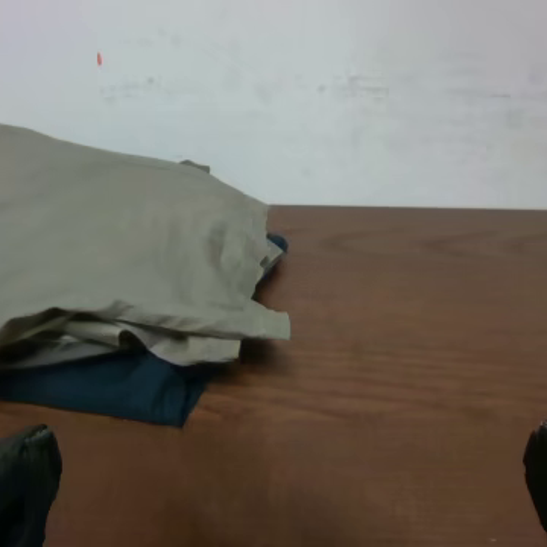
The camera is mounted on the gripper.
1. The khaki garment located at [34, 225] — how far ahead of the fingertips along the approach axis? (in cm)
26 cm
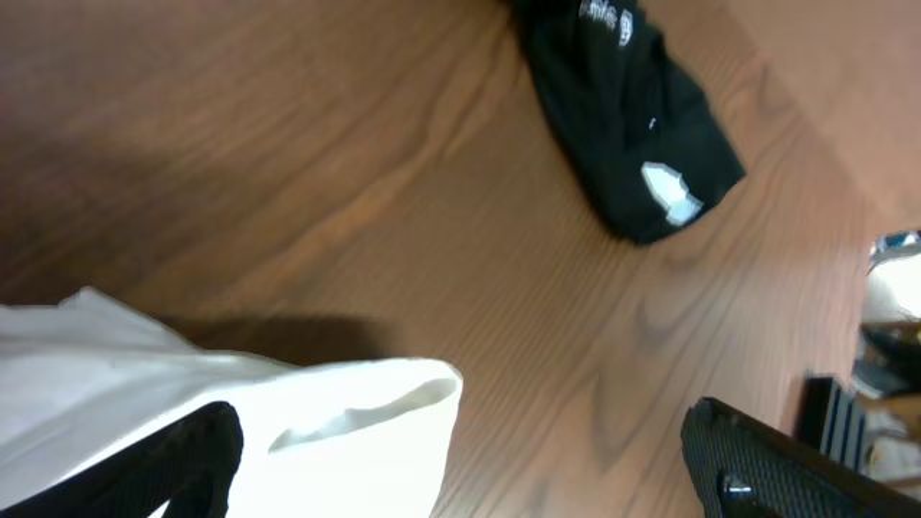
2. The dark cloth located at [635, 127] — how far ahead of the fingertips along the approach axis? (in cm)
32 cm
